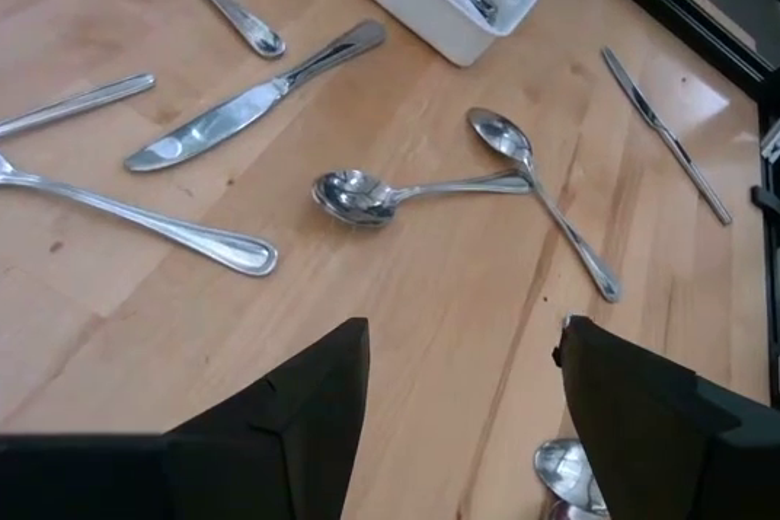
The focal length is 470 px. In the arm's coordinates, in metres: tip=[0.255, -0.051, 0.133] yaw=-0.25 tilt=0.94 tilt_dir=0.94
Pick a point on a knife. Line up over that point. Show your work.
Knife: pixel (253, 104)
Where the gripper would land: (307, 431)
Error right in the picture ≈ -0.055 m
Error up in the picture ≈ 0.182 m
Picture right, in the arm's axes = (cos(yaw), sin(yaw)) = (cos(-0.25), sin(-0.25)) = (0.969, -0.247)
Picture up, in the arm's axes = (-sin(yaw), cos(yaw)) = (0.247, 0.969)
Move = error right * picture right + error up * picture up = -0.055 * (0.969, -0.247) + 0.182 * (0.247, 0.969) = (-0.008, 0.190) m
New position = tip + move = (0.255, -0.051) + (-0.008, 0.190) = (0.247, 0.139) m
Length of the move = sqrt((-0.008)^2 + 0.190^2) = 0.190 m
Already lined up (within 0.02 m)? 0.190 >= 0.02, so no
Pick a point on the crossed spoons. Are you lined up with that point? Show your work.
Crossed spoons: pixel (488, 185)
Where the gripper would land: (307, 431)
Error right in the picture ≈ 0.108 m
Error up in the picture ≈ 0.173 m
Picture right, in the arm's axes = (cos(yaw), sin(yaw)) = (cos(-0.25), sin(-0.25)) = (0.969, -0.247)
Picture up, in the arm's axes = (-sin(yaw), cos(yaw)) = (0.247, 0.969)
Move = error right * picture right + error up * picture up = 0.108 * (0.969, -0.247) + 0.173 * (0.247, 0.969) = (0.147, 0.141) m
New position = tip + move = (0.255, -0.051) + (0.147, 0.141) = (0.402, 0.090) m
Length of the move = sqrt(0.147^2 + 0.141^2) = 0.204 m
Lined up (within 0.02 m)? 0.204 >= 0.02, so no
